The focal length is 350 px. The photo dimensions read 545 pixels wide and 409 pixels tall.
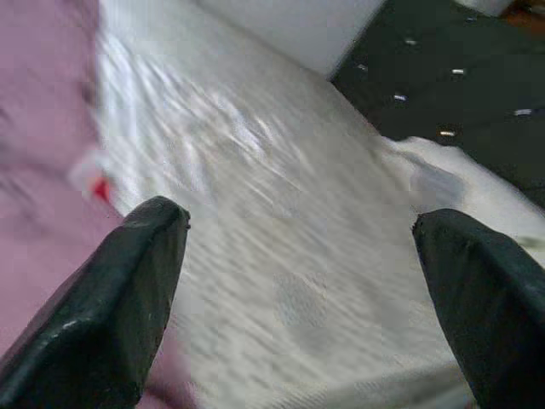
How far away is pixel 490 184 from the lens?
882 mm

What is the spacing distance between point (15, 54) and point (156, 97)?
0.202 m

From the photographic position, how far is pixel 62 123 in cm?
29.8

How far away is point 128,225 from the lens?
77 millimetres

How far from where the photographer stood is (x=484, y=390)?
0.071 meters

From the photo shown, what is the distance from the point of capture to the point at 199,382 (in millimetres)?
235

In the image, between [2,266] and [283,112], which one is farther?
[283,112]

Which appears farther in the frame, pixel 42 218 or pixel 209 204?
pixel 209 204

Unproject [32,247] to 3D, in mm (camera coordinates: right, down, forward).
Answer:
(-149, 28, 212)

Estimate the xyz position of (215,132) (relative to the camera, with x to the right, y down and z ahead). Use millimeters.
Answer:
(-97, -110, 554)

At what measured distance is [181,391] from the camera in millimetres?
221

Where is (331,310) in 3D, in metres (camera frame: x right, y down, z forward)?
(0.061, 0.119, 0.379)

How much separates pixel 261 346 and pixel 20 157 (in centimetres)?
23.4

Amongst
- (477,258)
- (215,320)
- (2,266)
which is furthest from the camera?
(215,320)

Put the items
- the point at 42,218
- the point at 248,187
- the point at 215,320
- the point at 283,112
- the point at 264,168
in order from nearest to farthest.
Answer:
the point at 42,218, the point at 215,320, the point at 248,187, the point at 264,168, the point at 283,112

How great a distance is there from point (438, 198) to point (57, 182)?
0.881 metres

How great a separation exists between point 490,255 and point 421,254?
0.104 feet

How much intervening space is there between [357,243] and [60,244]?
41.4cm

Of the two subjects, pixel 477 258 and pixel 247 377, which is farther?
pixel 247 377

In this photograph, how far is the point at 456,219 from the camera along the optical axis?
86 millimetres

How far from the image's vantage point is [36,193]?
233mm

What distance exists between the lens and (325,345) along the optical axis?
1.096 ft

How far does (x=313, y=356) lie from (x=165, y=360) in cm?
14.1
